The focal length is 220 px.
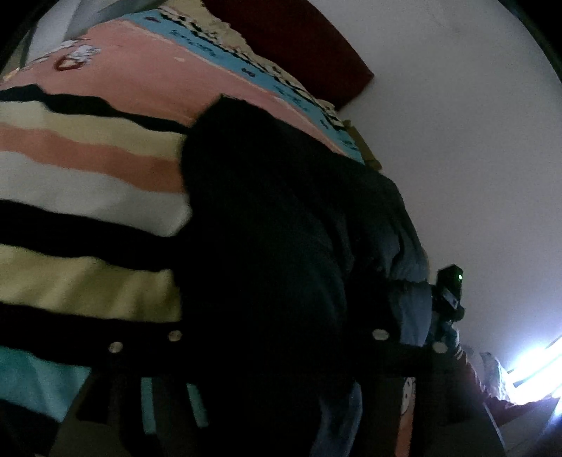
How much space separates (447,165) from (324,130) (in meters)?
0.741

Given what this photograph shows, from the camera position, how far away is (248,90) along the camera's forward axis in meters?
0.547

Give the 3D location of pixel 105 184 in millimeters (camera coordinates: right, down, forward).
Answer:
(-143, -43, 132)

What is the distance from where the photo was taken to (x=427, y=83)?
3.141ft

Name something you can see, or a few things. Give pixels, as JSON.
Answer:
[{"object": "dark garment", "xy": [266, 253]}, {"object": "striped bed cover", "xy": [87, 168]}]

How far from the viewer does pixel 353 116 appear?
55.96 inches

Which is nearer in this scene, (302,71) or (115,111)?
(115,111)

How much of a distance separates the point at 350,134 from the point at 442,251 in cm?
102.4

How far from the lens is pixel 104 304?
10.0 cm

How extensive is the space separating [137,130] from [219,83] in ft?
1.214

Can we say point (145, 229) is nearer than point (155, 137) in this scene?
Yes

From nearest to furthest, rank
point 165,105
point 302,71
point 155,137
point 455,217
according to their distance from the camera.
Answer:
point 155,137
point 165,105
point 455,217
point 302,71

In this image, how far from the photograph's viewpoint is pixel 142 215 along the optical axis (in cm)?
14.9

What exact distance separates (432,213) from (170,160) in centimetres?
120.4

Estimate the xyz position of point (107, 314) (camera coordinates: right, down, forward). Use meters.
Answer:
(-0.110, 0.050, 0.099)

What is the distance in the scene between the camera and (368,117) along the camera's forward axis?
4.335 ft

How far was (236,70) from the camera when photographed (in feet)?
2.011

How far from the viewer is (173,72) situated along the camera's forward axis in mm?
296
